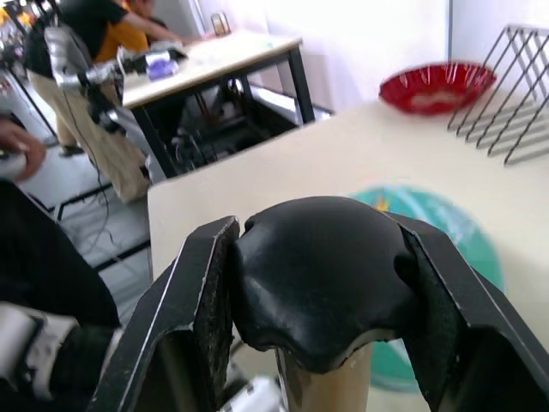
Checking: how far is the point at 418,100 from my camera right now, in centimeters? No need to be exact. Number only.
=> 76
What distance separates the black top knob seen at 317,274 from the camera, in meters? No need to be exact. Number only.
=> 0.07
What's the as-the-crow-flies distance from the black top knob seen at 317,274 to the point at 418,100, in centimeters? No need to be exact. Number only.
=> 80
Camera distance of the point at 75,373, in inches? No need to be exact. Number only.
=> 11
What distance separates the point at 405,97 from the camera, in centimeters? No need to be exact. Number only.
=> 77
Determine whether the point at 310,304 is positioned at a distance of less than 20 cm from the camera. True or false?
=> True.
